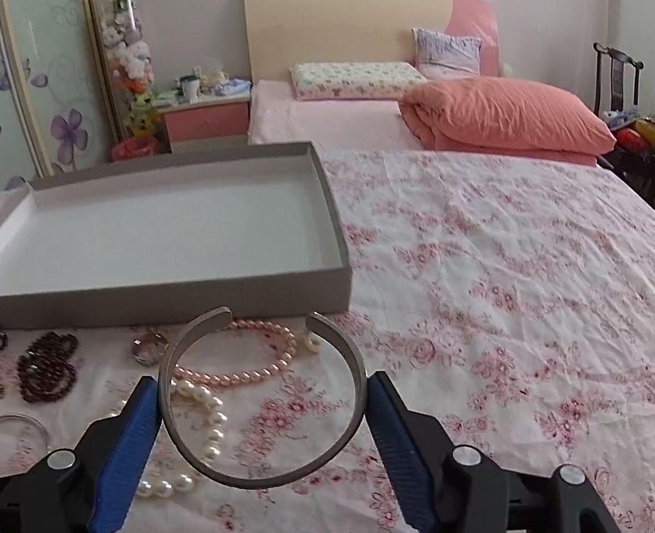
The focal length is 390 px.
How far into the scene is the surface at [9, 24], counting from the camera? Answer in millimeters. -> 890 millimeters
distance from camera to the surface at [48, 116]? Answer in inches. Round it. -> 51 inches
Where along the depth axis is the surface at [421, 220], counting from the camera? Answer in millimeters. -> 320 millimeters
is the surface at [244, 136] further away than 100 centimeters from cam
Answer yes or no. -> Yes
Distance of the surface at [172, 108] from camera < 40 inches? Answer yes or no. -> No
